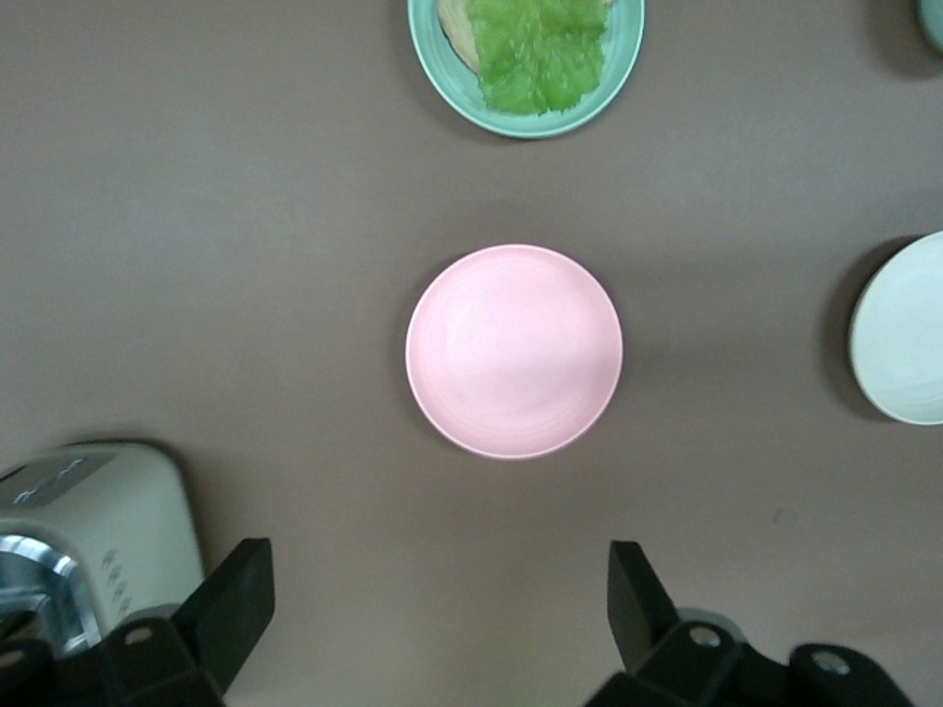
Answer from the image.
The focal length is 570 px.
Figure out the distance from the fingertips to the plate at (x=516, y=335). (in centimeters) Answer in JSON.
Answer:
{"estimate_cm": 39.0}
what's the forward distance to the toaster at (x=99, y=553) from the fingertips along the tool axis
(in centimeters) Answer in JSON.
Answer:
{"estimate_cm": 22.3}
Where's the toaster at (x=99, y=553) relative to the claw, left or right? Answer in JSON.
Answer:
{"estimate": "left"}
